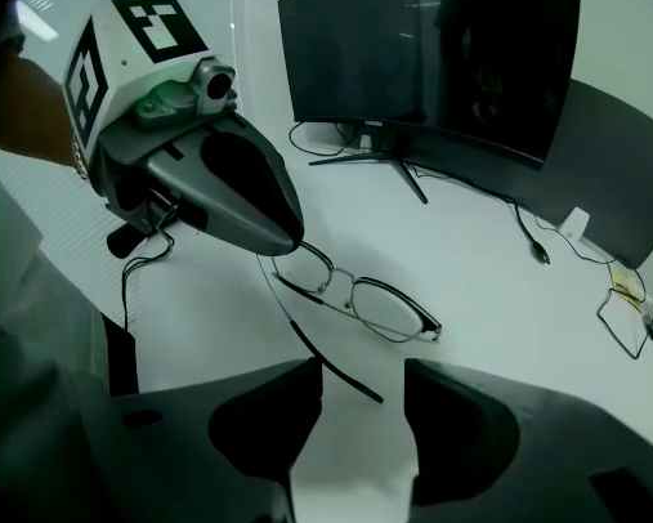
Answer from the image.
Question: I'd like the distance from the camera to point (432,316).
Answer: 6.1 in

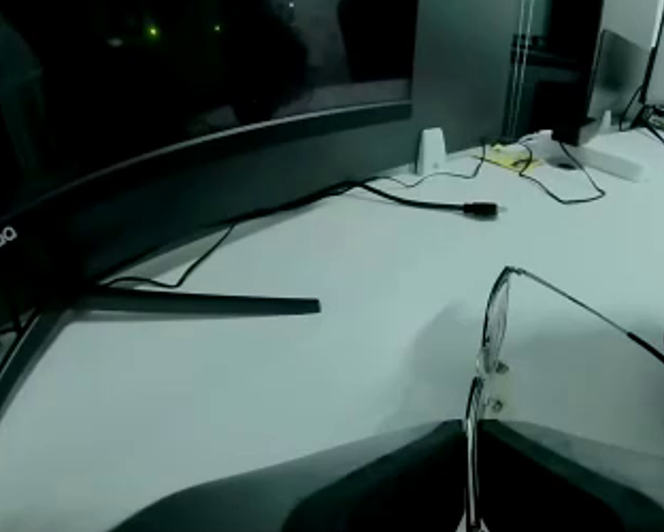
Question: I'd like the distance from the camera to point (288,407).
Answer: 7.2 in

